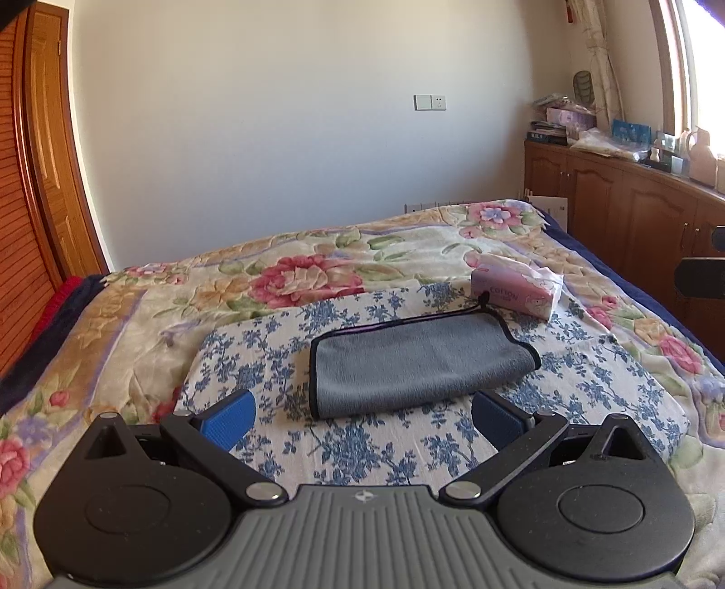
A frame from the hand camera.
Measure how much further back the spot at pixel x=95, y=170 is relative to the spot at pixel x=377, y=319. Give it in cm. No need to be exact. Leave out the unit. 73
In the actual world, the spot at pixel x=523, y=212 is how far from the spot at pixel x=377, y=319 (cm)? No need to be exact. Leave out the unit. 76
Identify whichever of the spot at pixel x=358, y=235 and the spot at pixel x=394, y=182 lies farther from the camera. spot at pixel x=394, y=182
What is the distance between the camera and the spot at pixel x=523, y=212 (cm)? No need to be exact. Leave out the unit. 102
